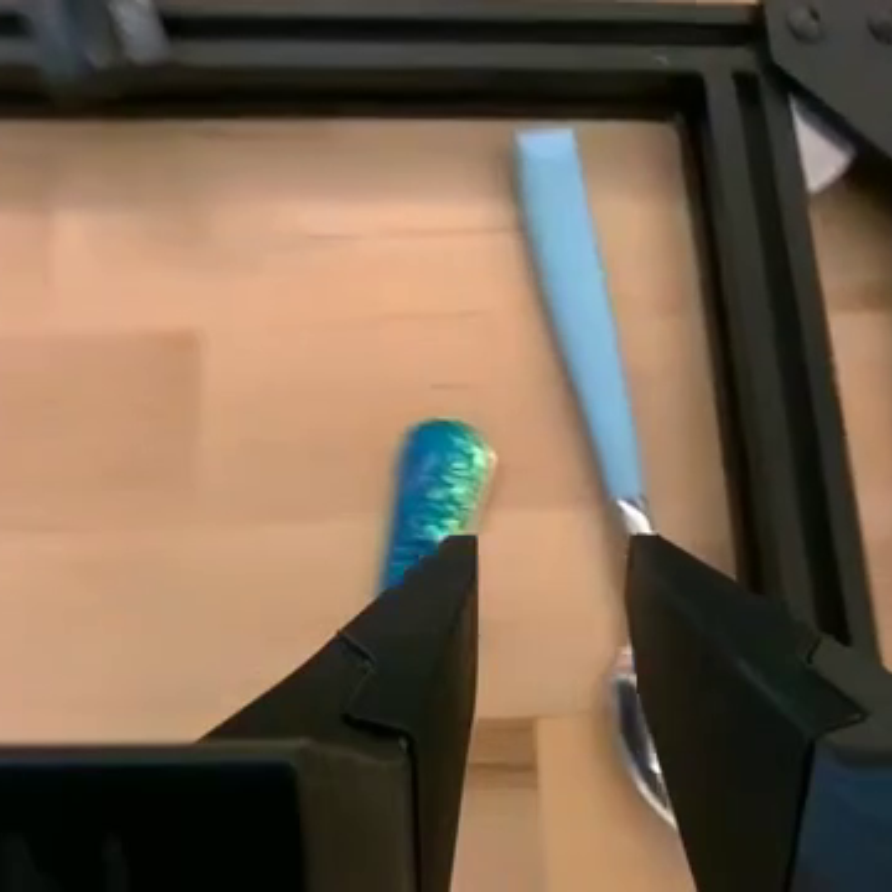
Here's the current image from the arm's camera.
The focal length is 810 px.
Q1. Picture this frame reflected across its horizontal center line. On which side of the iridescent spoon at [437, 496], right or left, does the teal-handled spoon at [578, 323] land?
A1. Right

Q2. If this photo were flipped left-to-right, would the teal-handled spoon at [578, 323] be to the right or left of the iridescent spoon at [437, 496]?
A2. Left

